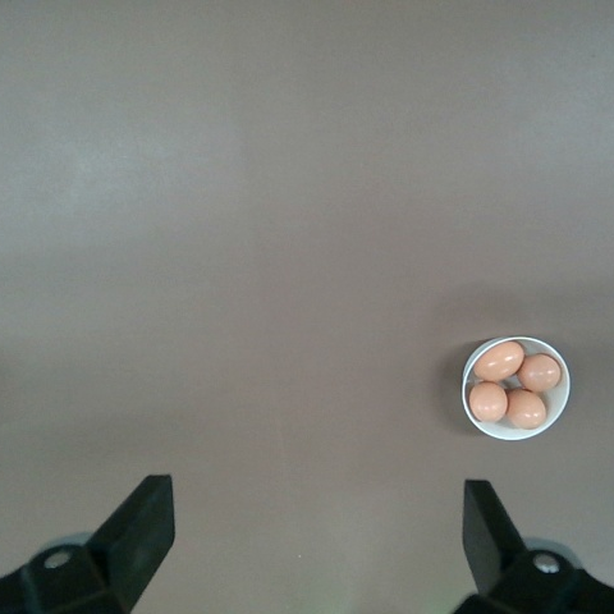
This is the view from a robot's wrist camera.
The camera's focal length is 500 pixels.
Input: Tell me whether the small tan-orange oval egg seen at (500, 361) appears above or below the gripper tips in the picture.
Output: above
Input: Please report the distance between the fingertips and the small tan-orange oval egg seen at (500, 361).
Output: approximately 0.411 metres
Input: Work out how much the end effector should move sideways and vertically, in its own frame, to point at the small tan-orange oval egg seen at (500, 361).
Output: 0.173 metres right, 0.040 metres down
